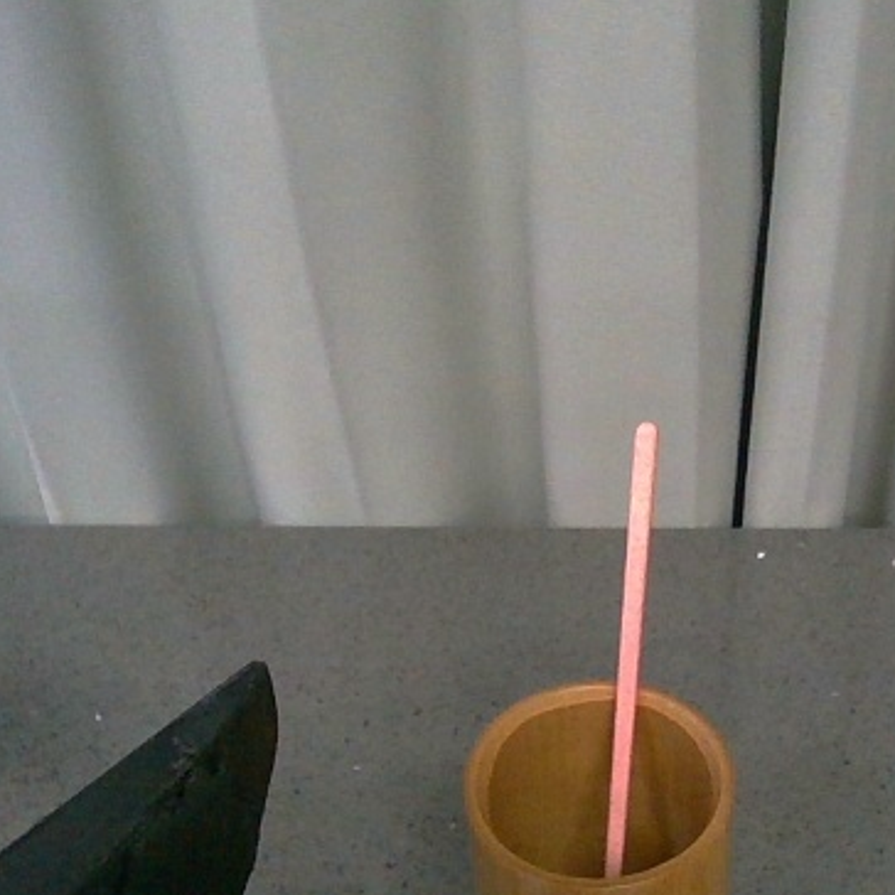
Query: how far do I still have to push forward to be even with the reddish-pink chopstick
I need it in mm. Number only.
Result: 193
